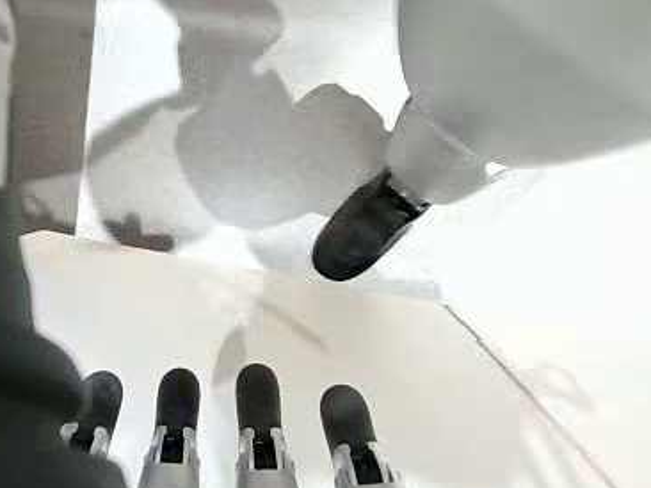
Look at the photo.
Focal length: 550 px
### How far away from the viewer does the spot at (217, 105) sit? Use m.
0.542 m.

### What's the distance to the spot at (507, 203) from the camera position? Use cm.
57.3 cm.

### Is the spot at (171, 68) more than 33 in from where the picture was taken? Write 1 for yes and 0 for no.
0

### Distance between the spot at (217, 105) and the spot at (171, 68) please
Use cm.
5.9 cm.

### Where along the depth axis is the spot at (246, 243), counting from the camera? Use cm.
54.4 cm.

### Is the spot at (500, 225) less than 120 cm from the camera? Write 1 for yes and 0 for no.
1

